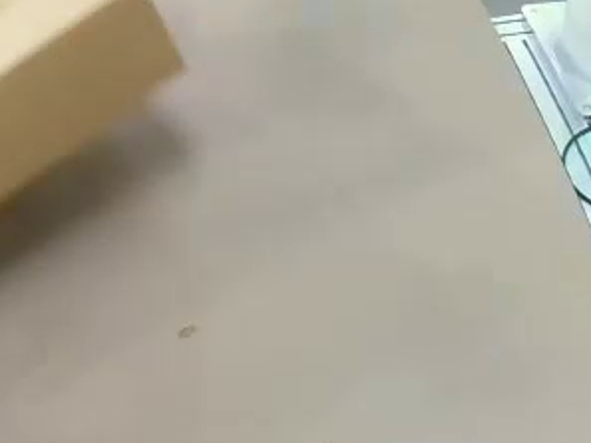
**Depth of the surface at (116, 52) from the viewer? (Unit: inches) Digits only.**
21.6

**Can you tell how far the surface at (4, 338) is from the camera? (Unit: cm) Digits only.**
60.5

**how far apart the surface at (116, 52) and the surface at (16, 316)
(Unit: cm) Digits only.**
25.6

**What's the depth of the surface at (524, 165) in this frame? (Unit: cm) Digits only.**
64.4

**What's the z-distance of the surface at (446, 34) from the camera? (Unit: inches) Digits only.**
30.4

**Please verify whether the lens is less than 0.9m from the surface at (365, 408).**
Yes.

